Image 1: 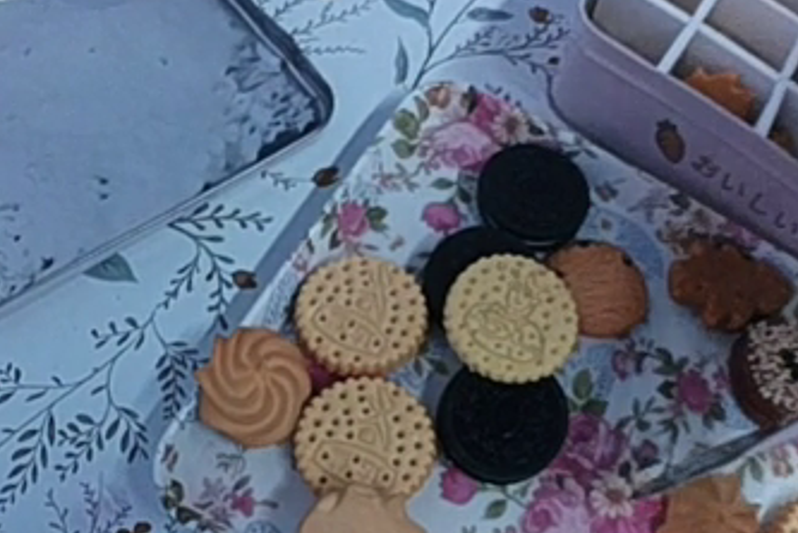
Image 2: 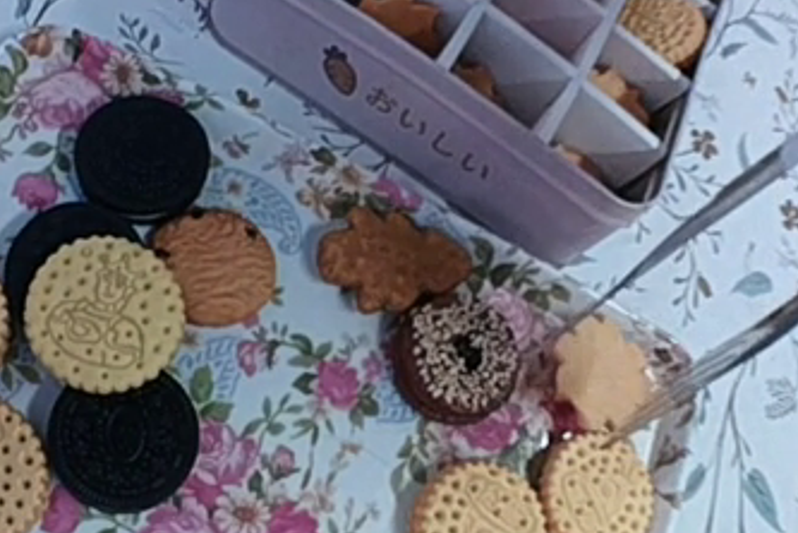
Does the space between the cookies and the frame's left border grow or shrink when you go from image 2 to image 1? Grow
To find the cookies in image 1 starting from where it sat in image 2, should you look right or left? Right
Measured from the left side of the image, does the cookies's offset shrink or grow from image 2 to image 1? Grow
